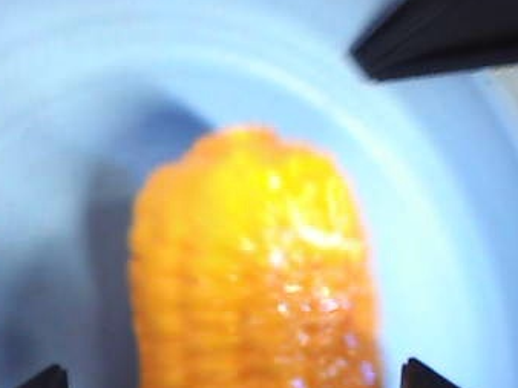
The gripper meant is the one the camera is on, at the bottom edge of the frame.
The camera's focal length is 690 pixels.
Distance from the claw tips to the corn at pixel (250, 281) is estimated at 2 cm.
